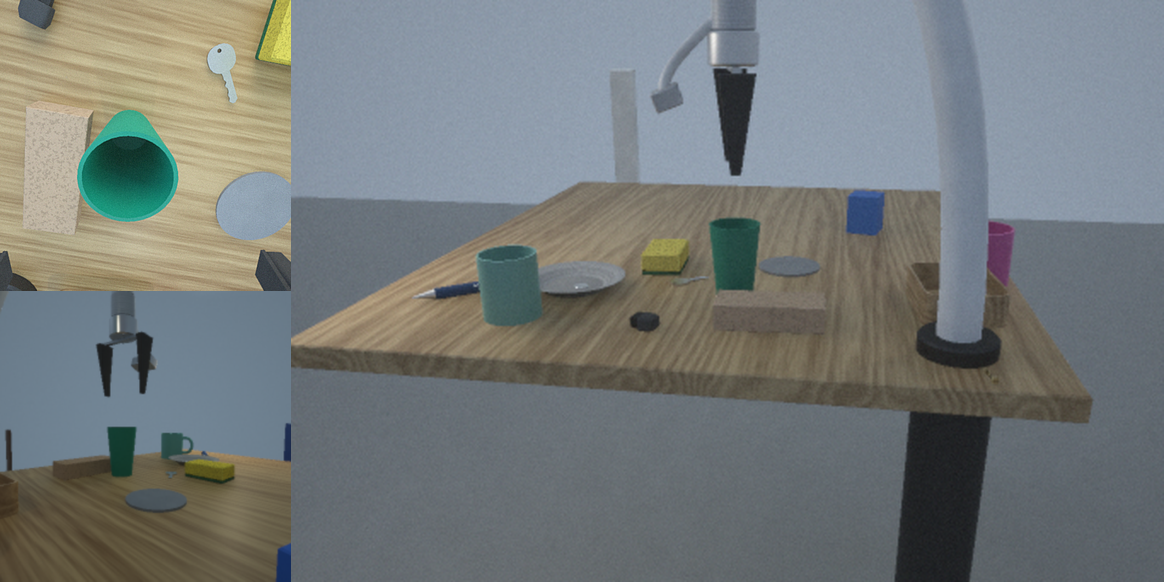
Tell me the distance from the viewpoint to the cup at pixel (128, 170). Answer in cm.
23

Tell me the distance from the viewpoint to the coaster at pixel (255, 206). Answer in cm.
30

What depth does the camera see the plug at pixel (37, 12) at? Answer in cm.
20

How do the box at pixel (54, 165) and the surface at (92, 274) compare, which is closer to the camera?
box at pixel (54, 165)

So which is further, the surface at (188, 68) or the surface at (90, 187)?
surface at (188, 68)

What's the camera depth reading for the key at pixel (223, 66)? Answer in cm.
24

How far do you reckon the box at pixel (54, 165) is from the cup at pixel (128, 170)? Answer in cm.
7

